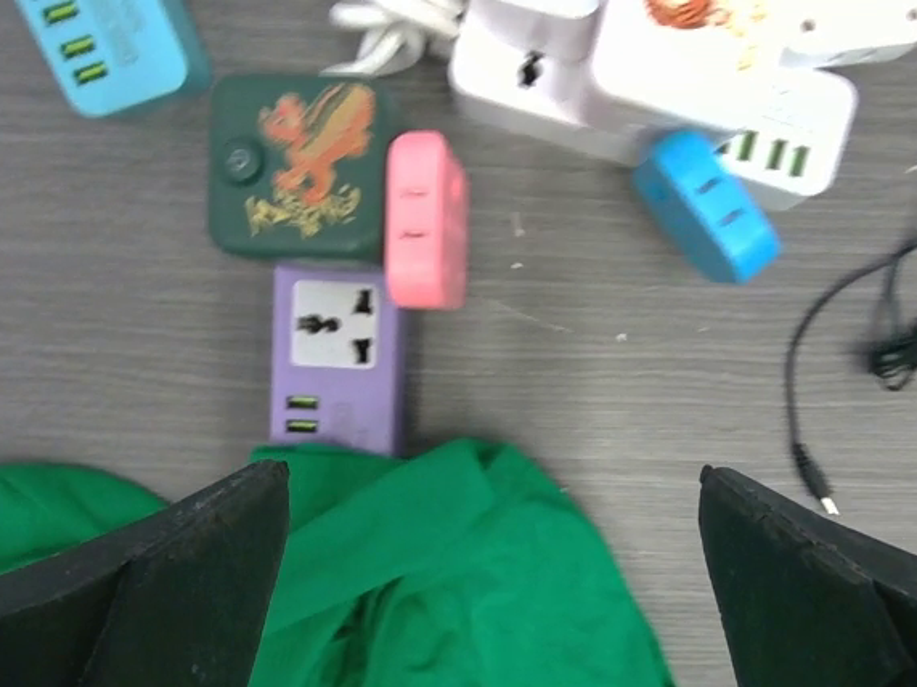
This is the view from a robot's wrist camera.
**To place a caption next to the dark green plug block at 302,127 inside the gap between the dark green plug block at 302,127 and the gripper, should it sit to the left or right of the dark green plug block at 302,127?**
Right.

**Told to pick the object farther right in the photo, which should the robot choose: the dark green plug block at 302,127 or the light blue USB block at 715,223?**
The light blue USB block.

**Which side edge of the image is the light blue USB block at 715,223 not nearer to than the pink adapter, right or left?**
Left.

